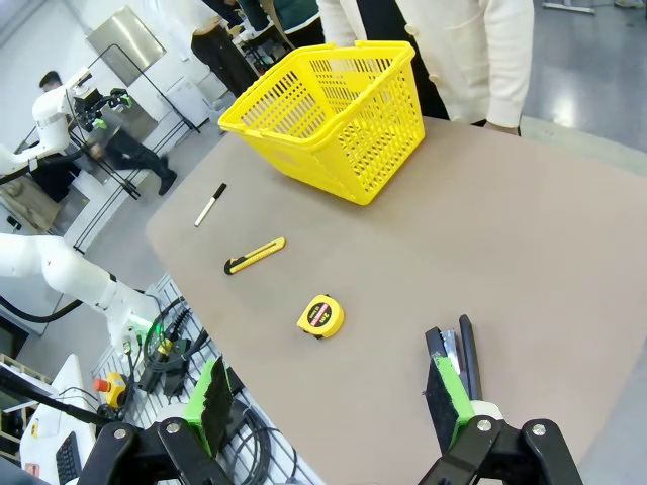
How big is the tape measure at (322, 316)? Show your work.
Actual size ≈ 5.8 cm
Edges: (312, 333), (334, 300)
Apparent size = √((334 - 312)² + (333 - 300)²) = 40 px
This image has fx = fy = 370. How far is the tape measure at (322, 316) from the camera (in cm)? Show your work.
Depth = focal length × actual size / apparent size = 370 × 5.8 / 40 = 53.6 cm
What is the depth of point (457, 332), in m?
0.425
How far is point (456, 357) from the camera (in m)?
0.386
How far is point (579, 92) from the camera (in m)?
1.575
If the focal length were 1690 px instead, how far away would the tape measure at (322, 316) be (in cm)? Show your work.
Depth = focal length × actual size / apparent size = 1690 × 5.8 / 40 = 245.1 cm
